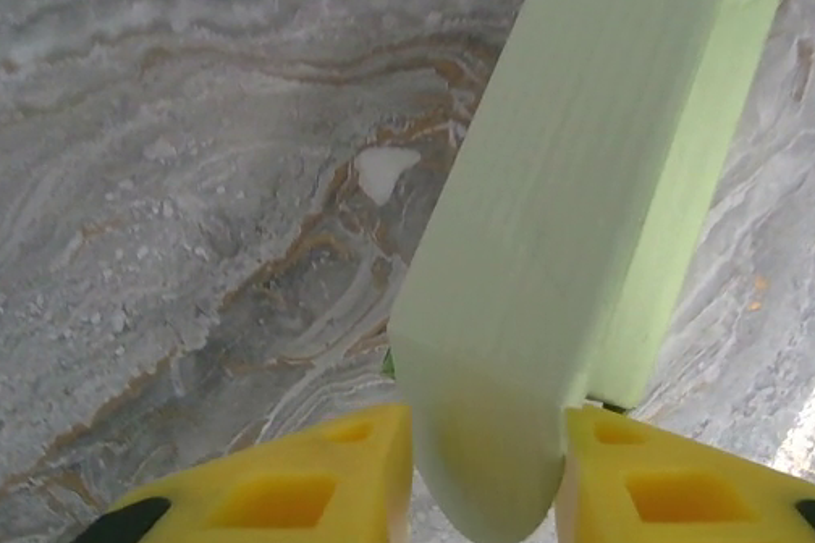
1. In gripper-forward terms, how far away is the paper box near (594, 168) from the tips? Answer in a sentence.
The forward offset of the paper box near (594, 168) from the gripper's fingertips along the approach axis is 1.7cm.
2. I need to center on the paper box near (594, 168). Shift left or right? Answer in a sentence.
In the photo, the paper box near (594, 168) is found to the right of the gripper.
